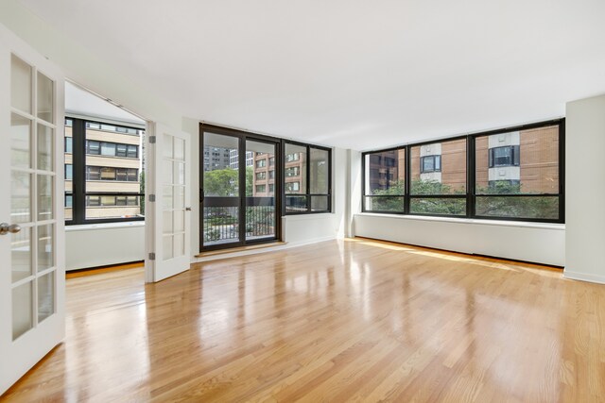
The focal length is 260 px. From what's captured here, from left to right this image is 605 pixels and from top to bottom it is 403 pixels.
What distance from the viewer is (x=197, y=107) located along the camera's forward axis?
3.74 m

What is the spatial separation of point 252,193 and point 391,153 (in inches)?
149

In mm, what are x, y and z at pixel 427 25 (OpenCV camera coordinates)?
(943, -1331, 1934)

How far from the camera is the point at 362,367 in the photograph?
1714 mm

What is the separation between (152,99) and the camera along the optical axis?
10.9ft

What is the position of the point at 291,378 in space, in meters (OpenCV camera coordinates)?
(-0.07, 1.11, 1.61)

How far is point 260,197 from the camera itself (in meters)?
5.40

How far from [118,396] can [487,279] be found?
161 inches

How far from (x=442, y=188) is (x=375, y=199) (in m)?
1.80

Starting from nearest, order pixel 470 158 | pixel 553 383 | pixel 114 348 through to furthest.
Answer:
pixel 553 383
pixel 114 348
pixel 470 158

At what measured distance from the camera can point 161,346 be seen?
1926 millimetres

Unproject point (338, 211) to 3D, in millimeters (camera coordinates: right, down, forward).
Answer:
(980, 280, 6918)

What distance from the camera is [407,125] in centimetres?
465

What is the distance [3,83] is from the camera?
4.73ft

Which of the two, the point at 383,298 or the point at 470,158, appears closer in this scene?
the point at 383,298

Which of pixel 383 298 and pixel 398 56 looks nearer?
pixel 398 56

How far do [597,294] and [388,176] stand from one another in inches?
170

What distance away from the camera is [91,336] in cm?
207

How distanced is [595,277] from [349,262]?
10.5ft

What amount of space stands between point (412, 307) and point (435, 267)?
1769 mm

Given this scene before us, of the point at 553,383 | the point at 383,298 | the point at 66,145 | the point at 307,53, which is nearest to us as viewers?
the point at 553,383

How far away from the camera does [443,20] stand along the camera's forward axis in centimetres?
188

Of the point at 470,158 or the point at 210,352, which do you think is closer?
the point at 210,352
